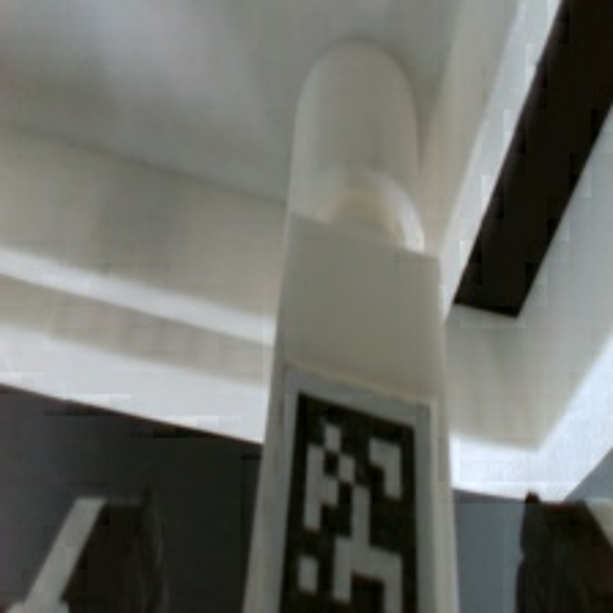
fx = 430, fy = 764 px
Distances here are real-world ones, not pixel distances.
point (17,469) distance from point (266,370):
20 centimetres
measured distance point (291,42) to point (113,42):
5 centimetres
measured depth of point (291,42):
11 centimetres
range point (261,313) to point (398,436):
6 centimetres
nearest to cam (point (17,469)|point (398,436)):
point (398,436)
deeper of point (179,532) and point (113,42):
point (179,532)
